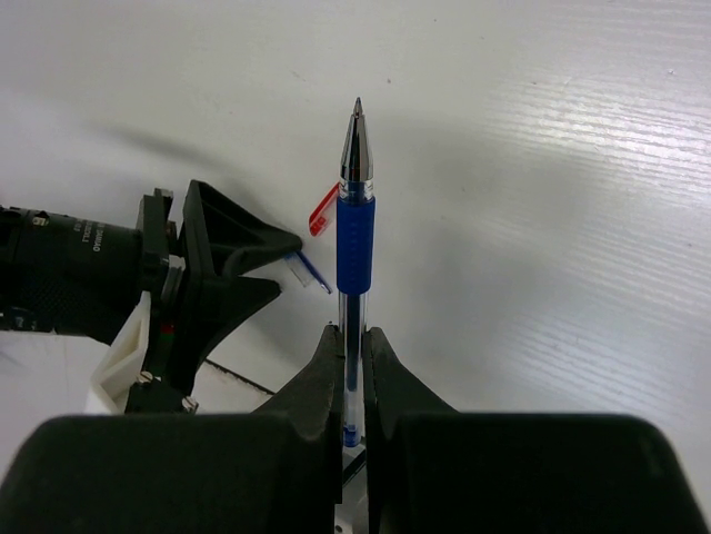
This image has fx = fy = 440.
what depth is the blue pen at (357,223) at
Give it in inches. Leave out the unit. 4.4
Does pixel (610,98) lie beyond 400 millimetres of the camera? Nope
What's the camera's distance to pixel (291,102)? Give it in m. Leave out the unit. 0.283
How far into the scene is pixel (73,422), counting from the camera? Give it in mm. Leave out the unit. 34
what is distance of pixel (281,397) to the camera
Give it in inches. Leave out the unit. 3.4
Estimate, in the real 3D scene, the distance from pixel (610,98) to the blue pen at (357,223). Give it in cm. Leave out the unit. 17.3
